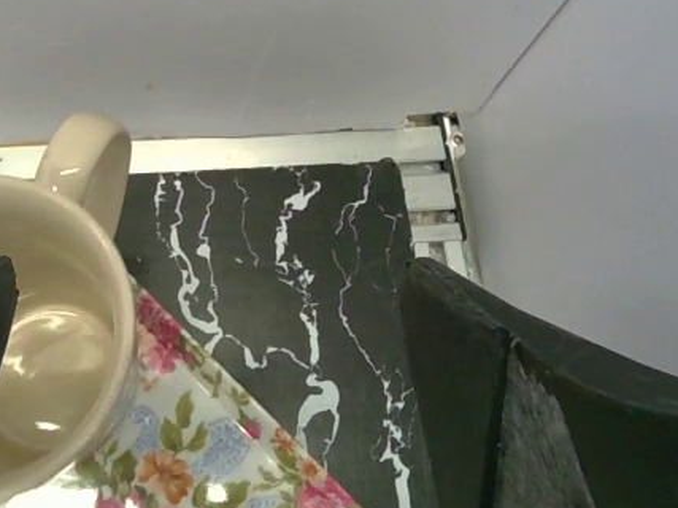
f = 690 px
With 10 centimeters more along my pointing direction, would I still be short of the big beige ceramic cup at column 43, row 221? No.
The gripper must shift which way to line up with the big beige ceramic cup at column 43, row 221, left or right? It's left for the big beige ceramic cup at column 43, row 221.
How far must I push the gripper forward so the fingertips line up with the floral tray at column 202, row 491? Close to 0.012 meters.
